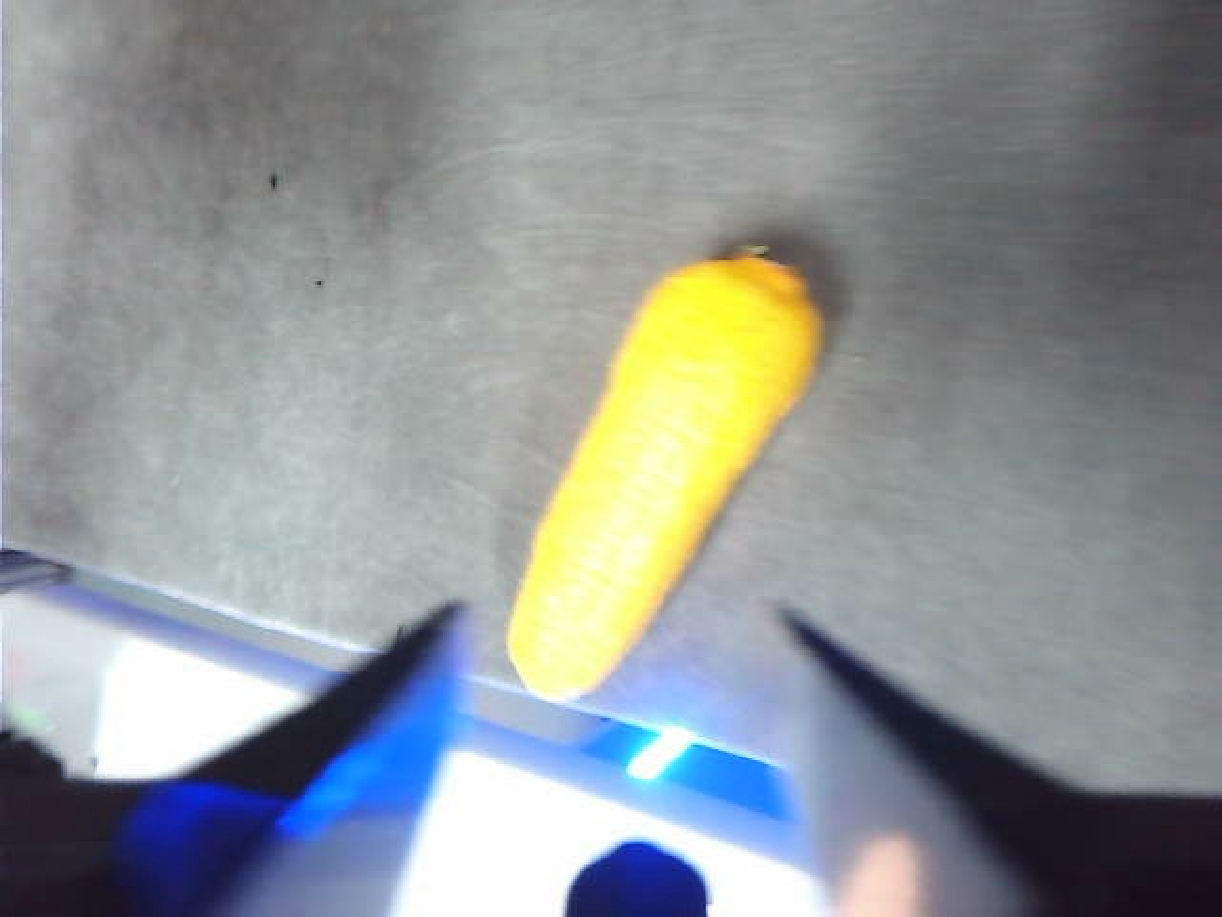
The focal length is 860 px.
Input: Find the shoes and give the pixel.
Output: not in frame
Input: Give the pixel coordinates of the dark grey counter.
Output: (251,342)
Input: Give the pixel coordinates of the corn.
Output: (671,474)
